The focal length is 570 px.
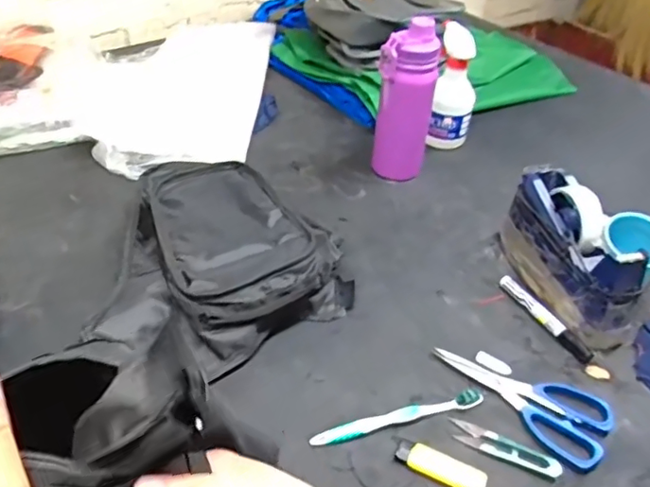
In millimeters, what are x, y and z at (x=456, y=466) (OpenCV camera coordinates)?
(118, 200, 521)

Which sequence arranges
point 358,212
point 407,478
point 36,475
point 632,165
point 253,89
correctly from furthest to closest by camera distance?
point 632,165 → point 253,89 → point 358,212 → point 407,478 → point 36,475

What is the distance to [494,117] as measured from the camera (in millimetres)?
1159

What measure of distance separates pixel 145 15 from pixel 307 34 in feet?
1.191

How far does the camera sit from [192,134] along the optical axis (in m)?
0.924

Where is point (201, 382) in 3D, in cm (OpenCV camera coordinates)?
(-7.3, 8.2, 33.6)

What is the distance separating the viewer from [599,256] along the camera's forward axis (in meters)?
0.642

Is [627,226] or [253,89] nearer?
[627,226]

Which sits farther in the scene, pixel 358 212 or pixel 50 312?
pixel 358 212

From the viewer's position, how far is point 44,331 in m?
0.625

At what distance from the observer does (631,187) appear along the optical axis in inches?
45.69

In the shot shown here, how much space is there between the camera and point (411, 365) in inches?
24.49

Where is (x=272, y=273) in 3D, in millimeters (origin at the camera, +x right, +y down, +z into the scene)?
(-57, 32, 608)

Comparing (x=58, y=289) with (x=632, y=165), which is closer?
(x=58, y=289)

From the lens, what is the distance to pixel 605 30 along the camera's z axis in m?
1.887

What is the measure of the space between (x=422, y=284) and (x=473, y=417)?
0.190m

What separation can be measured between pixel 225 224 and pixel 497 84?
71.6cm

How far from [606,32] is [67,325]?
191.2cm

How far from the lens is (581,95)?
1165mm

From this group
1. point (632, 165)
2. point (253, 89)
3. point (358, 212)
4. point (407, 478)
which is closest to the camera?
point (407, 478)

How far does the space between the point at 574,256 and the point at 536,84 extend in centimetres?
61.2

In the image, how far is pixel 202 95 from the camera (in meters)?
1.001

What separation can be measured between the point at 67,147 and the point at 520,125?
2.863 ft
